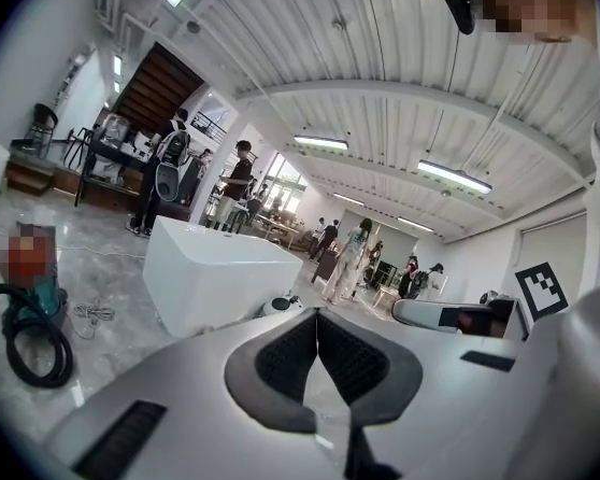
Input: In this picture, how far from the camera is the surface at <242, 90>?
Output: 2454 millimetres
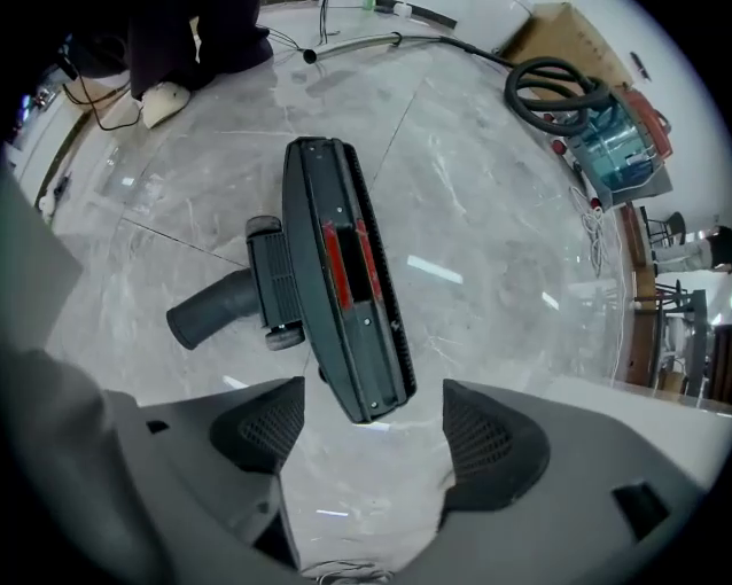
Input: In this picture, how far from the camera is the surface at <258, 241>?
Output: 118 millimetres
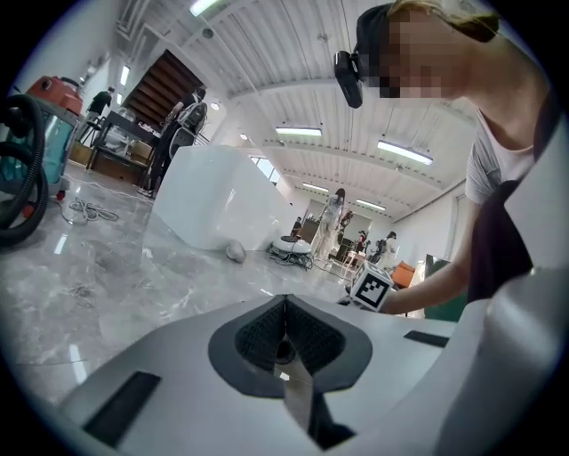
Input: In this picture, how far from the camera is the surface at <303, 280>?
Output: 862 millimetres
